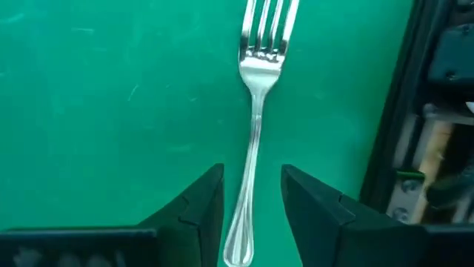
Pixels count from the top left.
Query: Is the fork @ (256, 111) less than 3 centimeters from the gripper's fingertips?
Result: no
